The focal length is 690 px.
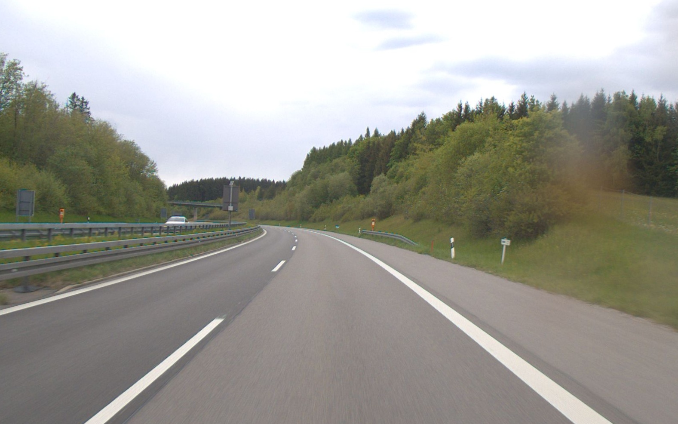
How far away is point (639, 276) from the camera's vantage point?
764 inches

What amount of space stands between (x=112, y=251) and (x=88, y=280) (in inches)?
184

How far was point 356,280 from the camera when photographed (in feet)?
62.4

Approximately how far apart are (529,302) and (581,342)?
474 cm

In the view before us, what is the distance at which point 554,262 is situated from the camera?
89.1 feet

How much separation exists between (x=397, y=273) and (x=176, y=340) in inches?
518

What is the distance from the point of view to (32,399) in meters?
6.10

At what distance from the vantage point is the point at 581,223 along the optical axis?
1370 inches

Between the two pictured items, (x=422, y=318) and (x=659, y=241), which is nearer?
(x=422, y=318)

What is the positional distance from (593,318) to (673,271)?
9.01 meters

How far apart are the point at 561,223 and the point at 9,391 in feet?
104

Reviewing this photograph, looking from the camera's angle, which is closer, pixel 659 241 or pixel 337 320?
pixel 337 320

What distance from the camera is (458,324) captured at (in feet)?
34.7

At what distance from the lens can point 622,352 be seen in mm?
8296

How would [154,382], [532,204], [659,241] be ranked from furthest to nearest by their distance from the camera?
[532,204] > [659,241] > [154,382]

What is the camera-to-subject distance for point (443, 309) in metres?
12.5

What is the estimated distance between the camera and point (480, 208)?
46.7 m

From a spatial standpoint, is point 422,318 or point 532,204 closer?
point 422,318

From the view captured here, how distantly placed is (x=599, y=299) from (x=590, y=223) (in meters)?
22.6

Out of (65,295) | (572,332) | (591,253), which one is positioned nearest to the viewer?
(572,332)

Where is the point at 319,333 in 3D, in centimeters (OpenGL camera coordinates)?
(-28, -163, -982)

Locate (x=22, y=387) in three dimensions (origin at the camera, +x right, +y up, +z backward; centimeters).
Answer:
(-302, -159, -668)

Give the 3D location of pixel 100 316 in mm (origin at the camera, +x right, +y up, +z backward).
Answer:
(-4000, -1677, -11727)
